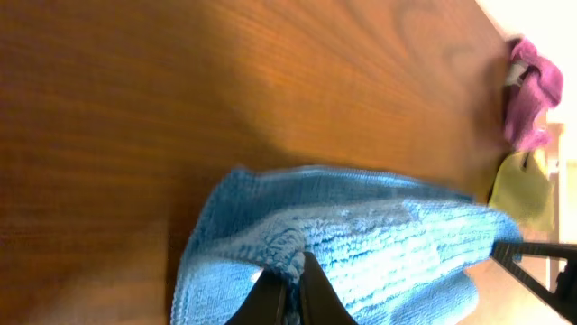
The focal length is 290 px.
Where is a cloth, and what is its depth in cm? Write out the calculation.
Position in the image: (535, 77)
Opposite edges: (527, 150), (538, 55)
Size in the image = √((538 - 527)² + (150 - 55)²) = 96 px
Physical size ≈ 14.9 cm
Distance = focal length · physical size / size in the image = 290 · 14.9 / 96 = 45.0 cm
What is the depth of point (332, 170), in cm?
17.8
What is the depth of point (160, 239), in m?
0.11
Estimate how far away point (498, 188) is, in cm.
41.0
